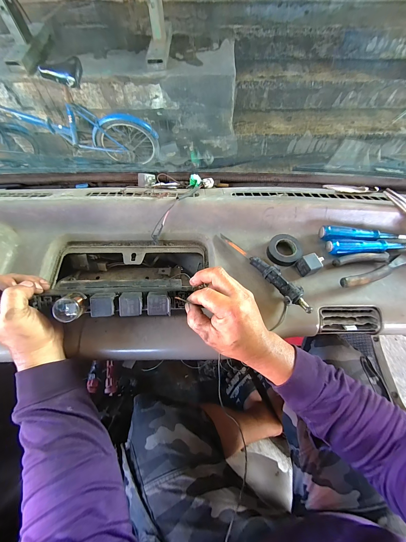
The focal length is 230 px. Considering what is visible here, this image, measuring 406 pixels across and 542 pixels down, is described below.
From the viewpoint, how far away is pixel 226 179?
0.526m

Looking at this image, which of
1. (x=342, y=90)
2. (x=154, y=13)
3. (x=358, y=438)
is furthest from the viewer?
(x=342, y=90)

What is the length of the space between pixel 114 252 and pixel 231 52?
1.711 metres

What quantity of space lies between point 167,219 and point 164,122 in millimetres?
1603

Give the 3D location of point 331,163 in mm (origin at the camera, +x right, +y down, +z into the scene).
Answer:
(277, -231, 494)

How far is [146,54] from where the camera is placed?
1441 millimetres

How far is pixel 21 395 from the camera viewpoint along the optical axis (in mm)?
288

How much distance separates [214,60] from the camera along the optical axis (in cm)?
140.7

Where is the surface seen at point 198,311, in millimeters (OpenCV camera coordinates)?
(-6, 56, 318)

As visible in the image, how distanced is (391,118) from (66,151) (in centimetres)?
247.3

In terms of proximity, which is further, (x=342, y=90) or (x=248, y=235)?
(x=342, y=90)

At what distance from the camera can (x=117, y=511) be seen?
0.270 m

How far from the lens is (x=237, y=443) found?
1.850ft

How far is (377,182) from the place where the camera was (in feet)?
1.717

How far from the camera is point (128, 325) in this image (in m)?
0.365

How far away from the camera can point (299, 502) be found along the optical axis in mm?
422

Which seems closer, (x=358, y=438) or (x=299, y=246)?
(x=358, y=438)

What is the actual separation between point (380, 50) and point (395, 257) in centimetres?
206.7

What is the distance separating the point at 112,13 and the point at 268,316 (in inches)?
104.89

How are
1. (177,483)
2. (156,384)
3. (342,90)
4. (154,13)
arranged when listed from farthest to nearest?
(342,90) → (154,13) → (156,384) → (177,483)

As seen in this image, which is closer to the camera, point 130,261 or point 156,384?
point 130,261

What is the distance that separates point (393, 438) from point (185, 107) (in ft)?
6.255

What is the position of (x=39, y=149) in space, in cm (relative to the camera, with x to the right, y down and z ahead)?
(-127.4, -94.9, 178.6)
